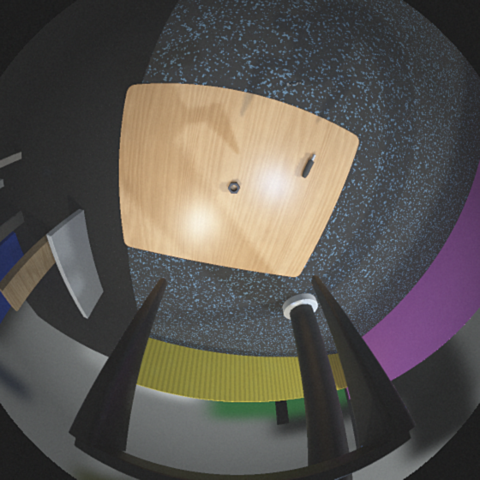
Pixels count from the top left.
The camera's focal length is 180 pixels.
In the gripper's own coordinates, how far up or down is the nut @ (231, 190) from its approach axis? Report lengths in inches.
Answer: up by 0.6 in
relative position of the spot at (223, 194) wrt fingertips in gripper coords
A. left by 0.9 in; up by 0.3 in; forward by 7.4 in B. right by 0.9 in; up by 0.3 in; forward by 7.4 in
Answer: A. left by 0.9 in; up by 0.3 in; forward by 7.4 in
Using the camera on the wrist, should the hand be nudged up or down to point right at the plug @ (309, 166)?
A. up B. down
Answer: A. up
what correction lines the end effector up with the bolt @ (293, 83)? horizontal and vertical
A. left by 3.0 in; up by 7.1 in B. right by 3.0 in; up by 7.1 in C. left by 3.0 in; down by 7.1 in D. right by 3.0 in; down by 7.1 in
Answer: B. right by 3.0 in; up by 7.1 in
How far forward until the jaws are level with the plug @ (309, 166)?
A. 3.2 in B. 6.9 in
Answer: B. 6.9 in
